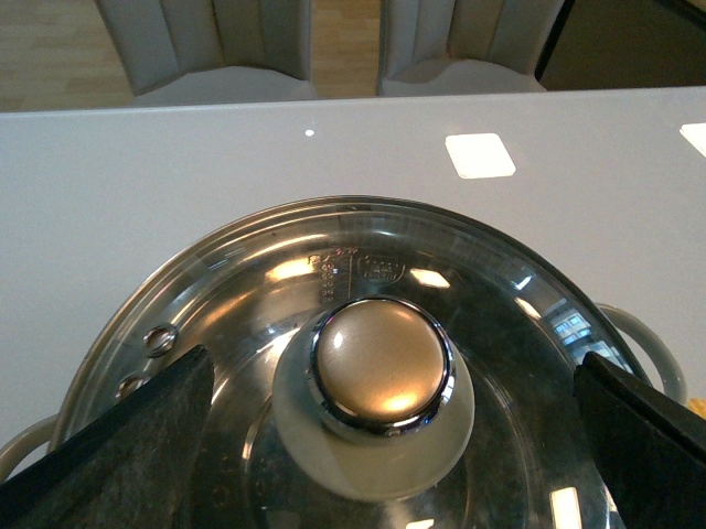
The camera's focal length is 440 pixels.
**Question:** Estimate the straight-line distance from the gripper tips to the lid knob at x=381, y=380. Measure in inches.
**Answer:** Around 0.8 in, I'd say.

